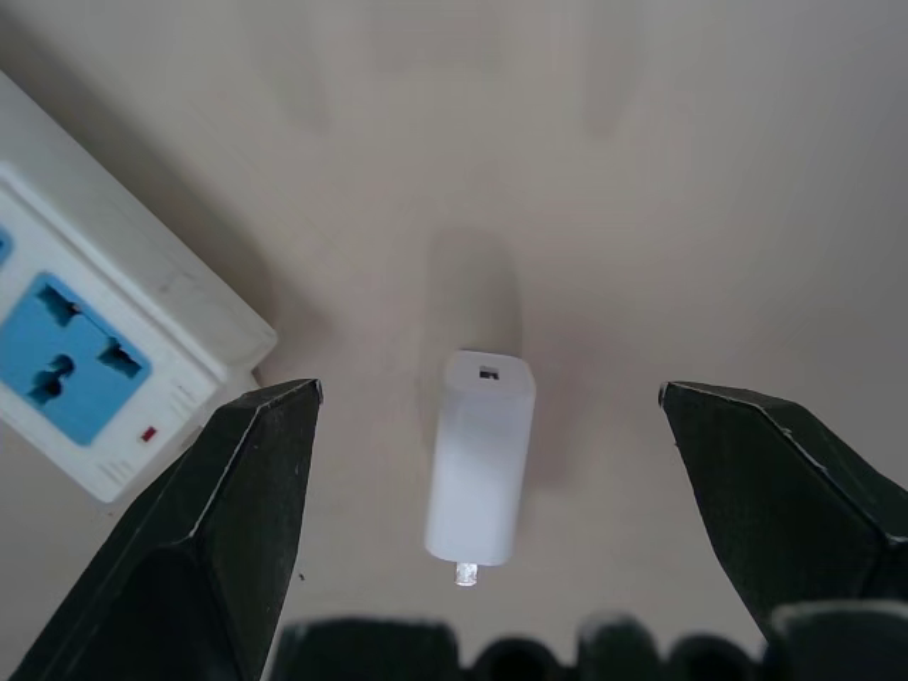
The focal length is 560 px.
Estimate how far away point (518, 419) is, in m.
0.140
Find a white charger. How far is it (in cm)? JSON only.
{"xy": [490, 389], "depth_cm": 14.0}
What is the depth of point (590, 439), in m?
0.171
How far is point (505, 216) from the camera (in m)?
0.161
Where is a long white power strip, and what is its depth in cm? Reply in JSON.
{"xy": [128, 339], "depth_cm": 13.9}
